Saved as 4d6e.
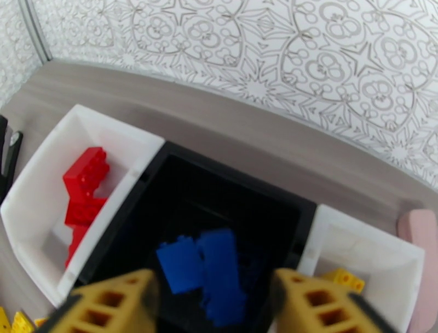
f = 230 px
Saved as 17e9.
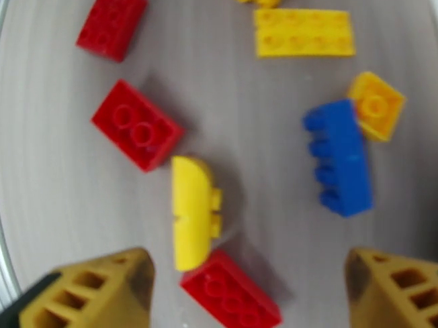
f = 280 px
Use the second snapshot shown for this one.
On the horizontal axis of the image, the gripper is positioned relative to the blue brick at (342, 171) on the left.
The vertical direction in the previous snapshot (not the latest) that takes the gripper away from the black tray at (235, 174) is down.
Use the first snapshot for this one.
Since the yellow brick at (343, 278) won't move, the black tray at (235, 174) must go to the right in the image to meet it.
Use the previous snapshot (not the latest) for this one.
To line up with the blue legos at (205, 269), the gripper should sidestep left.
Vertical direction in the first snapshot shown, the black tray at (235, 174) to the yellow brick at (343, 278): down.
